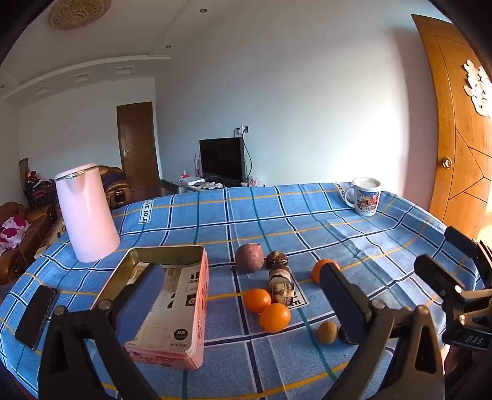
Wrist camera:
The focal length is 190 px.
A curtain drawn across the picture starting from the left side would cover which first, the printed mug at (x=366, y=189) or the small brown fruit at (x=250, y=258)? the small brown fruit
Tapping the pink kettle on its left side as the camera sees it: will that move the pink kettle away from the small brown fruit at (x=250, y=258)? no
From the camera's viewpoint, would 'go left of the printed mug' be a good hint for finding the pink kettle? yes
